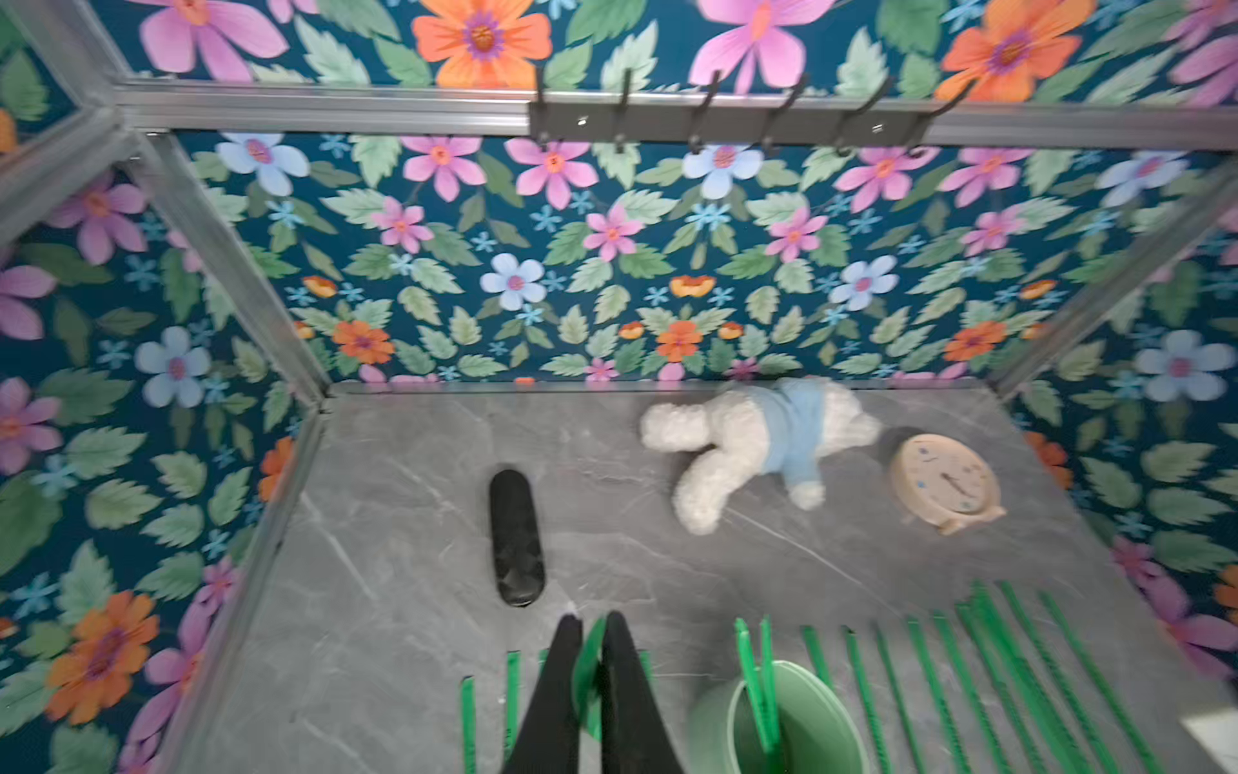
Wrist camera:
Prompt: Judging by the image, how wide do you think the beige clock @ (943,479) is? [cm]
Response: about 14.1 cm

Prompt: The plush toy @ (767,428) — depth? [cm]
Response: about 56.0 cm

